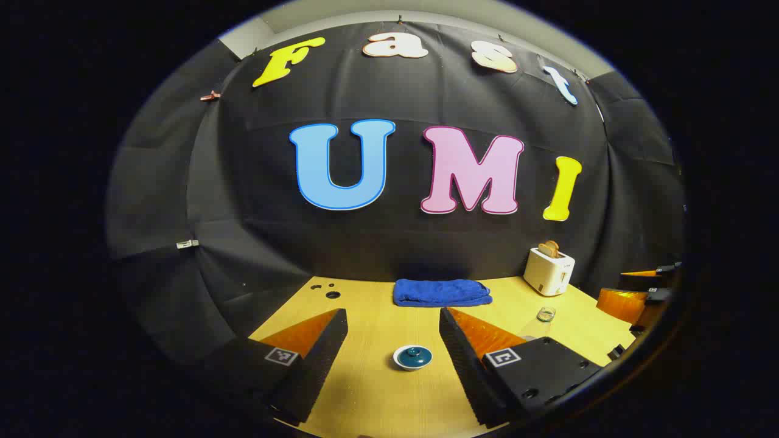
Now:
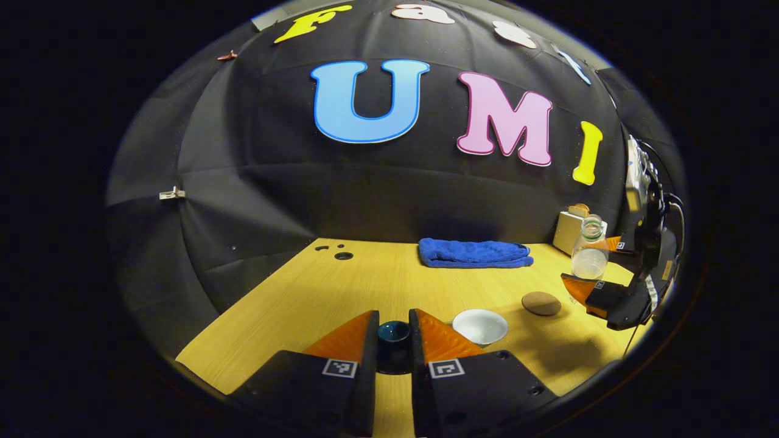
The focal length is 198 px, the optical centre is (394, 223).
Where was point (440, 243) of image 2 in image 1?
[412, 284]
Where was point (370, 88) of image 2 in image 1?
[343, 152]
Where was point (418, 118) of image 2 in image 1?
[385, 186]
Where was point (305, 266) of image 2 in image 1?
[303, 303]
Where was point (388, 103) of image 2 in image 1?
[359, 172]
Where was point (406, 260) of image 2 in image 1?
[382, 299]
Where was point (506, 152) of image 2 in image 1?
[469, 207]
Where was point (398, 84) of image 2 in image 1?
[366, 151]
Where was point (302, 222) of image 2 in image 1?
[299, 264]
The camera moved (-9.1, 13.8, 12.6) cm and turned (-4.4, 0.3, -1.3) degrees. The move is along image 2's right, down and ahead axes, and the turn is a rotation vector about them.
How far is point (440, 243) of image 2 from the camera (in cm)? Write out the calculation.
In image 1: (412, 284)
Lens distortion: too large to triangulate
Depth ~ 63.7 cm
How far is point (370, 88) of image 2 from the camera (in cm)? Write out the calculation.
In image 1: (343, 152)
Lens distortion: too large to triangulate
Depth ~ 42.4 cm
